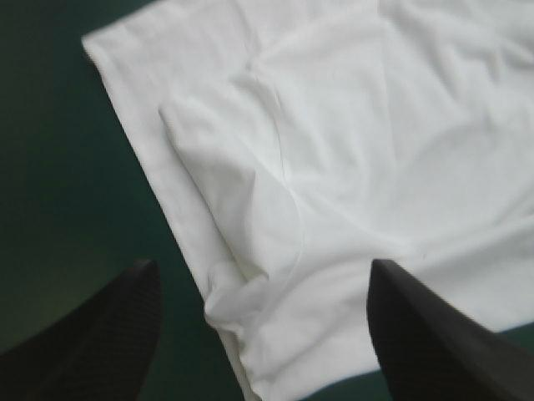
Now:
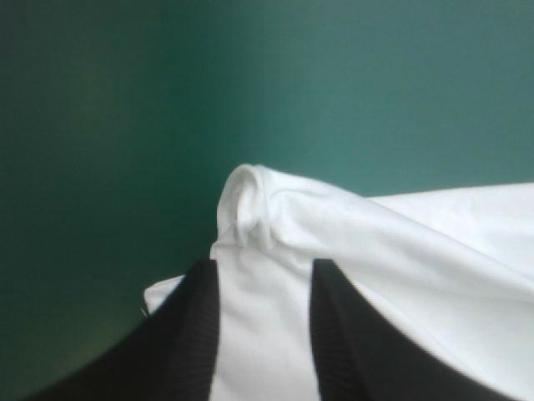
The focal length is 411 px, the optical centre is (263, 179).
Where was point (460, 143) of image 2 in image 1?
out of view
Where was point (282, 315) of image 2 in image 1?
[172, 42]
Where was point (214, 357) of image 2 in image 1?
on the gripper
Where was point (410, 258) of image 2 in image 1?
out of view
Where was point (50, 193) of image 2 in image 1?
out of view
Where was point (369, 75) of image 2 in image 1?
out of view
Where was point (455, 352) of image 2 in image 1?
[281, 41]
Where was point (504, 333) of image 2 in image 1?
[307, 24]
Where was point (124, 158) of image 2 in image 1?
out of view
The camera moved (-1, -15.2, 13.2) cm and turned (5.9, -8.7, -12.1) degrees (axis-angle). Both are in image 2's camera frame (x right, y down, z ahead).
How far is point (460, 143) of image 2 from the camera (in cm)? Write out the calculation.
Match in image 1: out of view, so can't triangulate
Estimated depth ≈ 22.4 cm
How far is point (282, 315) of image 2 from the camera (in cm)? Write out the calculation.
Match in image 1: (172, 42)
Lens distortion: small
With the camera's turn undone = (172, 42) rotated by (-5.9, 8.7, 12.1) degrees = (262, 80)
Parallax in y = 80 − 315 = -235 px
Pixels from centre = 80 − 179 = -99 px
Depth = (focal length × move down − pixels from centre × move ahead) ÷ parallax = (411 × (-15.2) − (-99) × 13.2) ÷ (-235) = (-6247.2 − (-1306.8)) ÷ (-235) = -4940.4 ÷ (-235) = 21.0 cm
